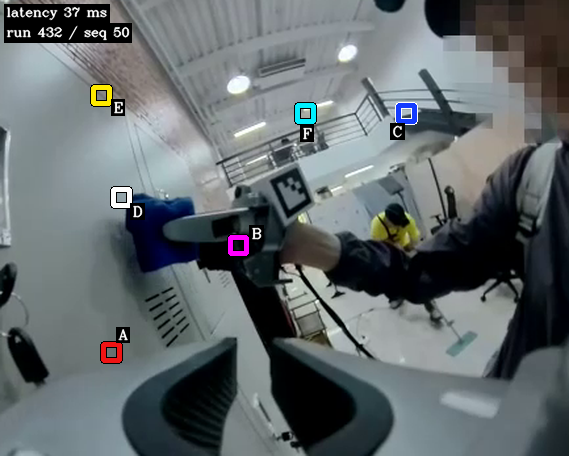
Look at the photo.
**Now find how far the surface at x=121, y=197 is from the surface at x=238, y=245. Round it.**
6 inches

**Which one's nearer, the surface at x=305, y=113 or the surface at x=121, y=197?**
the surface at x=121, y=197

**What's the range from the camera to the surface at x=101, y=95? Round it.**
8 inches

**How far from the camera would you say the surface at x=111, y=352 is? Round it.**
4 inches

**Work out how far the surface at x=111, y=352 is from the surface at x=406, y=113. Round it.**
216 inches

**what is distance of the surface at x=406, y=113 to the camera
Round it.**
154 inches

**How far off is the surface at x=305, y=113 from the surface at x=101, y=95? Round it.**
230 inches

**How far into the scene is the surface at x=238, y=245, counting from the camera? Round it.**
10 inches

